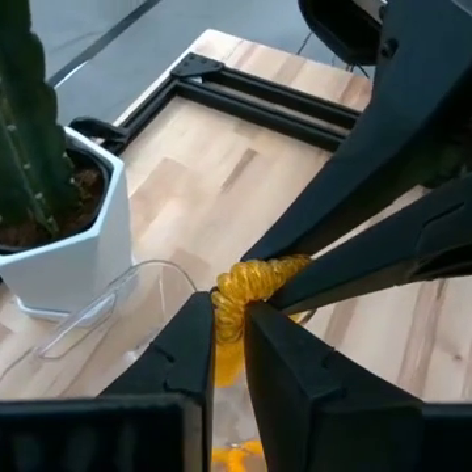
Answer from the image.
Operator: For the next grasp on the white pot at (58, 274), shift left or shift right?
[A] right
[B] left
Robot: [B] left
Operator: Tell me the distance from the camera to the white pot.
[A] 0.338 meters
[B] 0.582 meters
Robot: [A] 0.338 meters
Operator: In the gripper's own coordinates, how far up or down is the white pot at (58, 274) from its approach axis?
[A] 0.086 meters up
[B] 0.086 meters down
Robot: [B] 0.086 meters down
